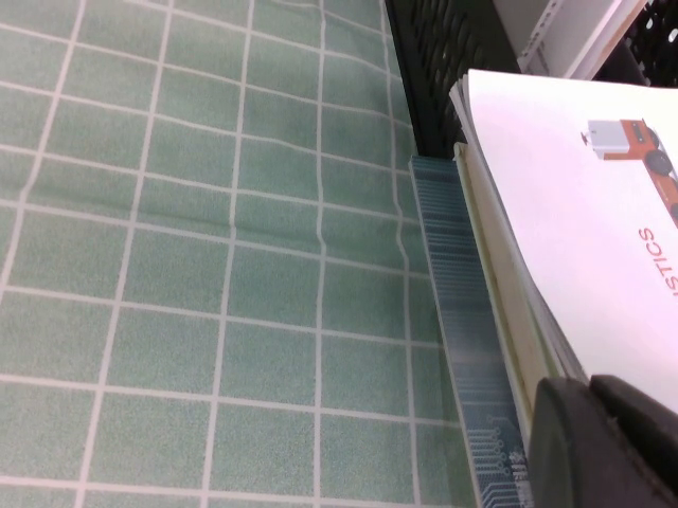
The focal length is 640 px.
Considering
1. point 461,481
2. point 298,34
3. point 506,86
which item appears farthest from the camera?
point 298,34

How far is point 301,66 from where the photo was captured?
41.8 centimetres

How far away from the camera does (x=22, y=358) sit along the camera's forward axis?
273 millimetres

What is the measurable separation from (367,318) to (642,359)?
0.474 feet

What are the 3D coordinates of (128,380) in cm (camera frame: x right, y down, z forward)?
(-9.3, 5.2, 28.3)

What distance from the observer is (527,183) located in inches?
9.95

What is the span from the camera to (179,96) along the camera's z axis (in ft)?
1.23

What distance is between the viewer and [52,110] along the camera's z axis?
1.117ft

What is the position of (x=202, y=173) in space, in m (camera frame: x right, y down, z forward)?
(-0.075, -0.048, 0.352)

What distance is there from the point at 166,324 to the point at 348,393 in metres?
0.09

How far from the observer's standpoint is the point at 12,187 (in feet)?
1.02

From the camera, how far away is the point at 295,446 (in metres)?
0.29

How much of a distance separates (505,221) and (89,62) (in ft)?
0.84

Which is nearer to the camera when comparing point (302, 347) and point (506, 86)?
point (506, 86)

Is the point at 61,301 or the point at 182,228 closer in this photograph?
the point at 61,301

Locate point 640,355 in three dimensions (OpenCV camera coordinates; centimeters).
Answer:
(10.3, 3.2, 22.4)

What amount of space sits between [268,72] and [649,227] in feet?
0.81

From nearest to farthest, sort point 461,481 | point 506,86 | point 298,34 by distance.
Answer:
point 506,86 < point 461,481 < point 298,34

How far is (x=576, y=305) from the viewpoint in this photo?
0.752 ft

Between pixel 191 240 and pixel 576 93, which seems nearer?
pixel 576 93

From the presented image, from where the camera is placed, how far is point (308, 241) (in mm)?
348

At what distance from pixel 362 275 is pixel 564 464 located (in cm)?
25.6

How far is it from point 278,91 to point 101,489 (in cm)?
24.9
